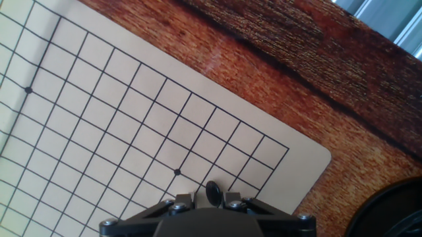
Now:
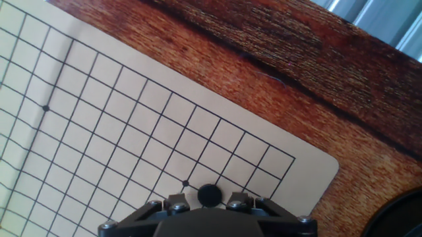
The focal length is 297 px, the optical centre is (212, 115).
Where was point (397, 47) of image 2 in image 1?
[395, 42]
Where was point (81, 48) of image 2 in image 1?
[69, 26]
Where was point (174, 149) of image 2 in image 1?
[166, 137]
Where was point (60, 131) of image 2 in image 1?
[45, 115]
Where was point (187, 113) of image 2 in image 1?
[182, 100]
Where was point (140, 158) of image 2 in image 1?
[131, 145]
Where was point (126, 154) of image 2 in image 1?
[115, 141]
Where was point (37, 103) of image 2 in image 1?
[18, 84]
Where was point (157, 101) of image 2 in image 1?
[150, 87]
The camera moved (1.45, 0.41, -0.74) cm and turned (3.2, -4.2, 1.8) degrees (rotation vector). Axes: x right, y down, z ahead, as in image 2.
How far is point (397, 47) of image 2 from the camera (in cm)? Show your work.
In image 1: (395, 42)
Lens distortion: small
With the camera's turn undone = (395, 42) rotated by (-3.2, 4.2, -1.8) degrees = (422, 50)
Shift in x = 422 - 397 = 25 px
Pixels from centre = 422 - 212 = 210 px
Depth = (focal length * move right - pixels from centre * move ahead) / shift = (297 * 1.45 - 210 * (-0.74)) / 25 = (430.65 - (-155.4)) / 25 = 586.05 / 25 = 23.4 cm
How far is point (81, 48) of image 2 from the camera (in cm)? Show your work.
In image 1: (69, 26)
Lens distortion: small
With the camera's turn undone = (69, 26) rotated by (-3.2, 4.2, -1.8) degrees = (94, 50)
Shift in x = 94 - 81 = 13 px
Pixels from centre = 94 - 212 = -118 px
Depth = (focal length * move right - pixels from centre * move ahead) / shift = (297 * 1.45 - (-118) * (-0.74)) / 13 = (430.65 - 87.32) / 13 = 343.33 / 13 = 26.4 cm
